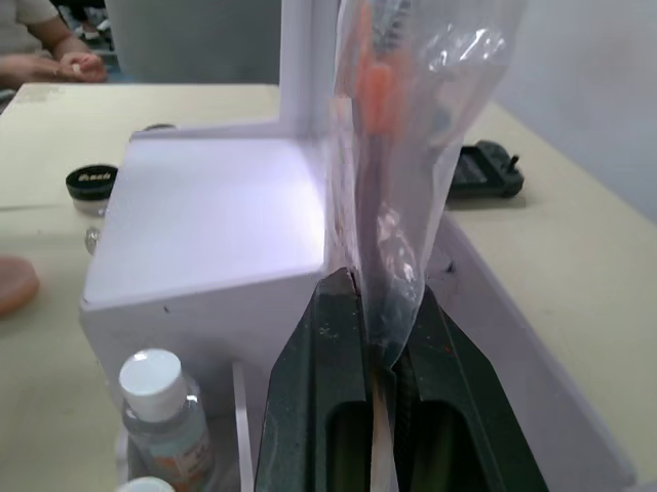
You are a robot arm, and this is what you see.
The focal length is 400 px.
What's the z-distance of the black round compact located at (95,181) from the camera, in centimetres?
39.7
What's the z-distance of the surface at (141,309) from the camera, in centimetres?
17.5
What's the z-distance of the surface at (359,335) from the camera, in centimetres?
6.5
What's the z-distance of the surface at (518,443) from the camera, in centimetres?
5.5
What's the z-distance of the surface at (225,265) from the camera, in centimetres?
19.5
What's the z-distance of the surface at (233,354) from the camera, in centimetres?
20.2
